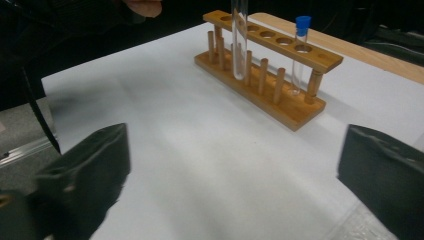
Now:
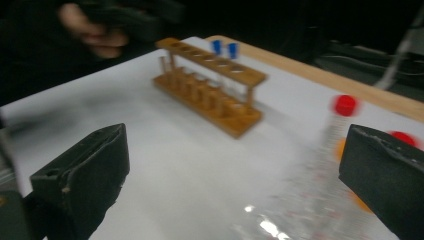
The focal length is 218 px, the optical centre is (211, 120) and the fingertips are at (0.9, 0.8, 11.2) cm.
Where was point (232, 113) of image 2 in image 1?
[288, 100]
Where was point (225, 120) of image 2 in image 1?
[281, 108]
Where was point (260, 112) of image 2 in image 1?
[324, 101]
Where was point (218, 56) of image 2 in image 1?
[279, 33]
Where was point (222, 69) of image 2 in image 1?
[285, 48]
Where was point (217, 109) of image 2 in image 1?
[273, 95]
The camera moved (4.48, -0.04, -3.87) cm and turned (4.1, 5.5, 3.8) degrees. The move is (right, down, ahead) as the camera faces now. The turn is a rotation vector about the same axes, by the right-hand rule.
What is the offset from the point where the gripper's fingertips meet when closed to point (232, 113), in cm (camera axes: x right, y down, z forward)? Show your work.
In image 1: (288, 100)
Lens distortion: small
Corrected for the turn = (288, 100) rotated by (-4.1, -5.5, -3.8) degrees = (264, 112)
Shift in x = 264 - 232 = 32 px
Pixels from centre = 264 - 211 = 53 px
Depth = (focal length * move right - pixels from centre * move ahead) / shift = (218 * 4.48 - 53 * (-3.87)) / 32 = (976.64 - (-205.11)) / 32 = 1181.75 / 32 = 36.9 cm
Right of the camera = (x - centre x) * depth / focal length = (232 - 211) * 36.9 / 218 = 3.6 cm
Down from the camera = (y - centre y) * depth / focal length = (113 - 120) * 36.9 / 218 = -1.2 cm
Offset = (right, down, depth) - fingertips = (3.6, -1.2, 36.9) - (0.9, 0.8, 11.2) = (2.7, -2.0, 25.7) cm
Between the fingers? no
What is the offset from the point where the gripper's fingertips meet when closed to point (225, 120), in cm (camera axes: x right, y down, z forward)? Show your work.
In image 1: (281, 108)
Lens distortion: small
Corrected for the turn = (281, 108) rotated by (-4.1, -5.5, -3.8) degrees = (258, 120)
Shift in x = 258 - 225 = 33 px
Pixels from centre = 258 - 211 = 47 px
Depth = (focal length * move right - pixels from centre * move ahead) / shift = (218 * 4.48 - 47 * (-3.87)) / 33 = (976.64 - (-181.89)) / 33 = 1158.53 / 33 = 35.1 cm
Right of the camera = (x - centre x) * depth / focal length = (225 - 211) * 35.1 / 218 = 2.3 cm
Down from the camera = (y - centre y) * depth / focal length = (120 - 120) * 35.1 / 218 = 0.0 cm
Offset = (right, down, depth) - fingertips = (2.3, 0.0, 35.1) - (0.9, 0.8, 11.2) = (1.4, -0.8, 23.9) cm
Between the fingers? no
